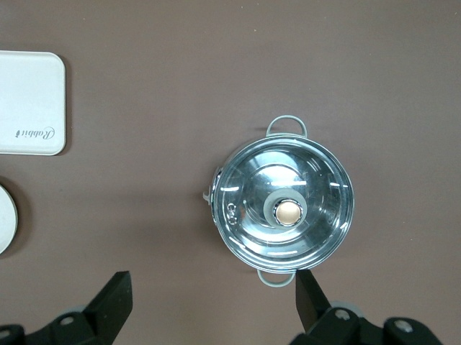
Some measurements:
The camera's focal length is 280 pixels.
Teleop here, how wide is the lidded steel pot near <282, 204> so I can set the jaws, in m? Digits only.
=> 0.242
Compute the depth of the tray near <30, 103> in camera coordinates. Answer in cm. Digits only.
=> 60.2
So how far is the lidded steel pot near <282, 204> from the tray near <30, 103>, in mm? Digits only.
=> 581
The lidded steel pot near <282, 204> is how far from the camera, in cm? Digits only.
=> 43.0
